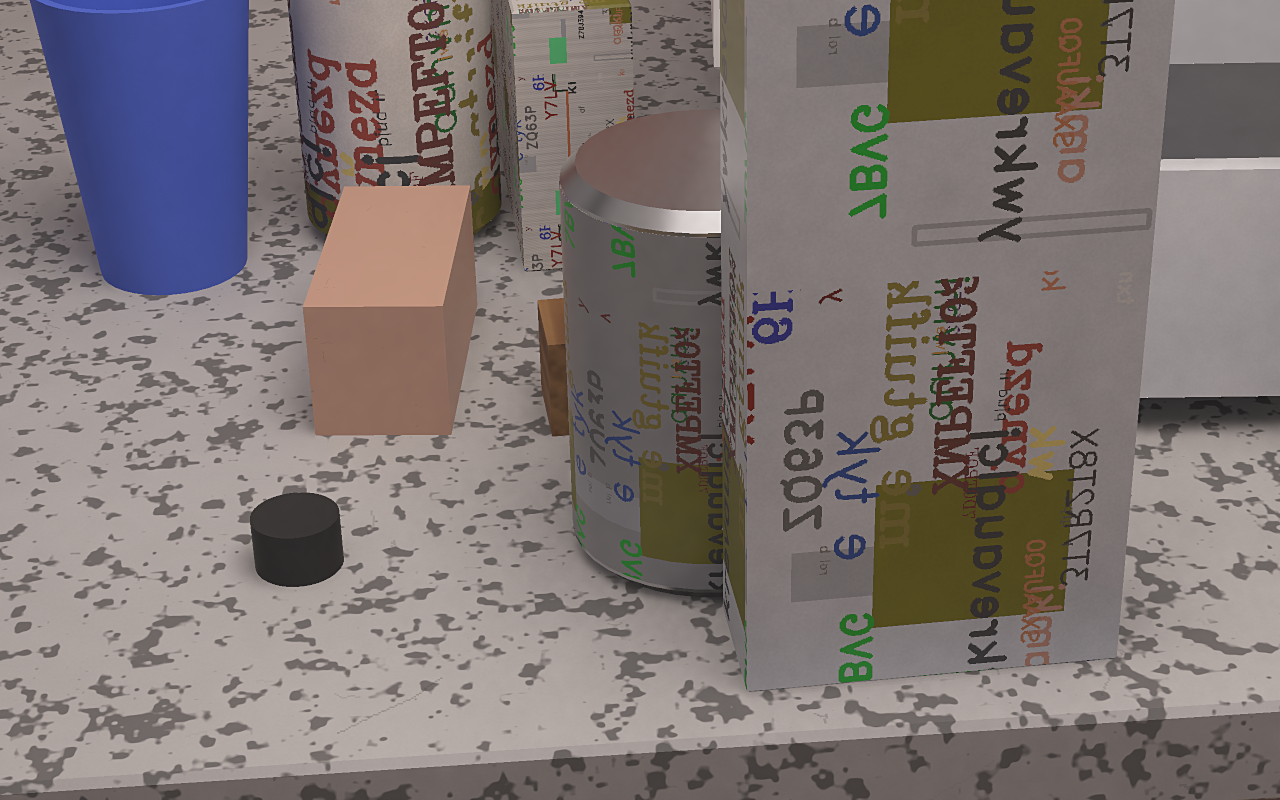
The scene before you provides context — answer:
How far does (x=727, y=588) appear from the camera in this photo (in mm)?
606

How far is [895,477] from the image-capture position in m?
0.561

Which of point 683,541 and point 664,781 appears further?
point 683,541

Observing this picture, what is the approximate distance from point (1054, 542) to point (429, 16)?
30.3cm

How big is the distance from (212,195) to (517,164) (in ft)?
0.329

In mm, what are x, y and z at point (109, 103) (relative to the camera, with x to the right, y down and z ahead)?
(-167, -93, 752)

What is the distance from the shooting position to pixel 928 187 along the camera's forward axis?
527mm

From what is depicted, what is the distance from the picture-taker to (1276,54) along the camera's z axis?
637 mm

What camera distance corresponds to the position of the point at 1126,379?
556 millimetres

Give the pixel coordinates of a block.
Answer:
(392, 311)

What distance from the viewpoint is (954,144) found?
1.714 ft

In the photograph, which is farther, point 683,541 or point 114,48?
point 114,48

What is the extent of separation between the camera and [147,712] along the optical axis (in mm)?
584

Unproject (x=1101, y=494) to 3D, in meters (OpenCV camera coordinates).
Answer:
(0.110, 0.023, 0.571)

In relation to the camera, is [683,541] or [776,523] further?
[683,541]

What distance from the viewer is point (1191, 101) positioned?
2.887 feet

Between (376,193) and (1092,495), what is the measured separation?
0.281 meters

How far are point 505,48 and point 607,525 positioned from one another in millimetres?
240
